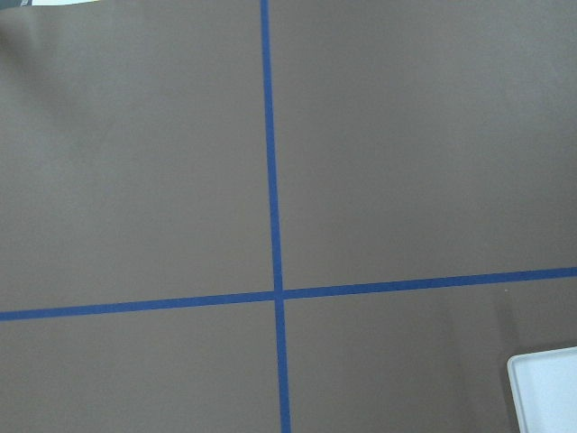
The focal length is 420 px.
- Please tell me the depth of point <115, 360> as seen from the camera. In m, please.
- 0.456 meters
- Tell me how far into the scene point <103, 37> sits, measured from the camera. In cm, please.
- 53.9 centimeters
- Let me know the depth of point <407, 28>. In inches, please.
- 20.3 inches
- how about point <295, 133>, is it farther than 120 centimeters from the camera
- no
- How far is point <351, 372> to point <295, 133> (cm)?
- 27.3 centimeters
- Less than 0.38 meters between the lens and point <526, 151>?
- no
